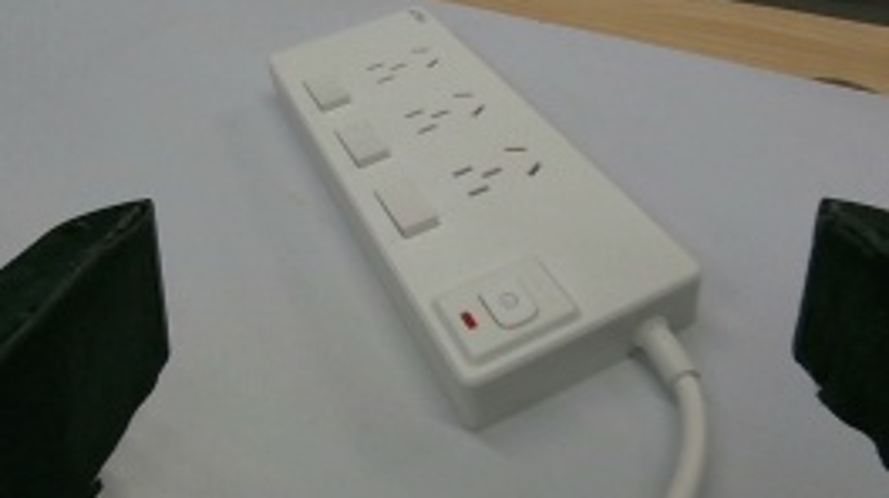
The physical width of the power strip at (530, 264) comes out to 8.7 cm.
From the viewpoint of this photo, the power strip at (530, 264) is 23.7 cm away.
